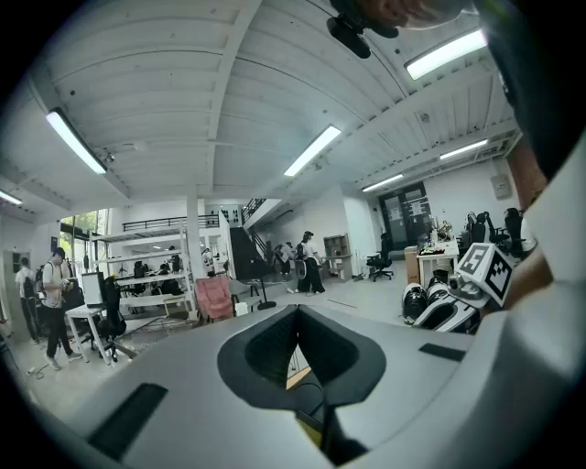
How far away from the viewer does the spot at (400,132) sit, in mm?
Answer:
~1806 mm
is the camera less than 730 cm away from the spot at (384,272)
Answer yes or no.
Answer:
yes
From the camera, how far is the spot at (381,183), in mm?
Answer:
~3220 mm
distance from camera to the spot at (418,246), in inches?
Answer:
~70.1 in
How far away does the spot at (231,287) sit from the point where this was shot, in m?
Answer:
~2.131 m
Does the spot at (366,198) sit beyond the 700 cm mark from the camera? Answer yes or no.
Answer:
no
